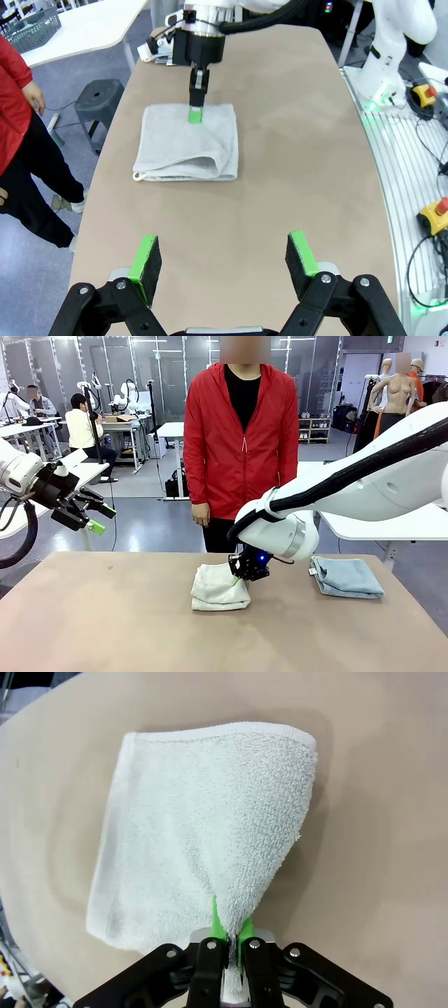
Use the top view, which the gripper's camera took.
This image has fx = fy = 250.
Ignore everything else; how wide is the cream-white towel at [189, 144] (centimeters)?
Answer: 19.9
